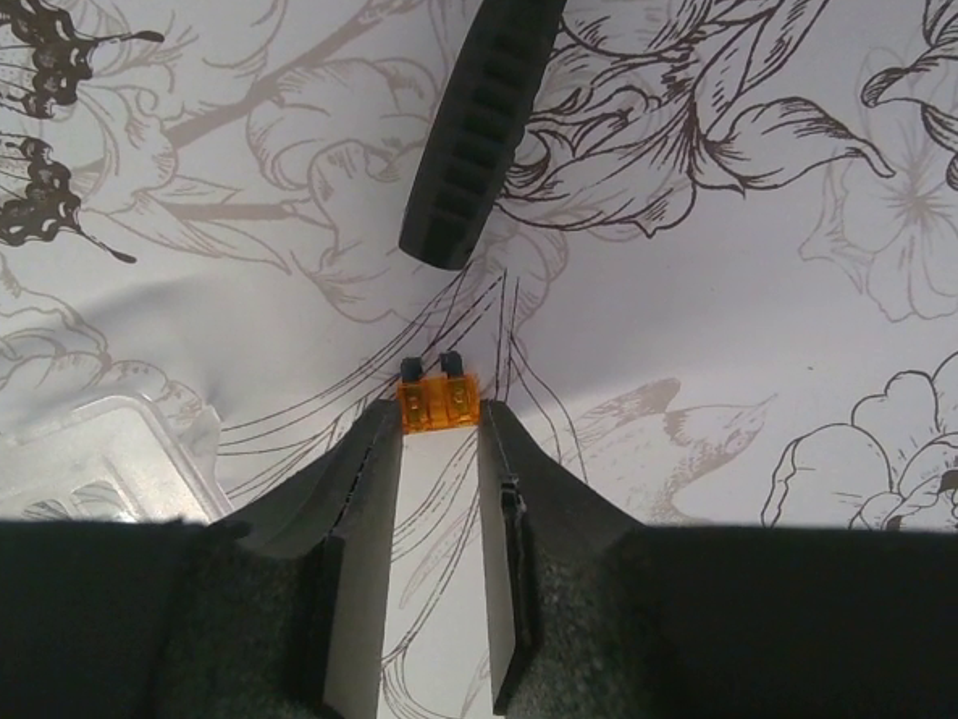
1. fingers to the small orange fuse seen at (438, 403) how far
roughly 0.8 centimeters
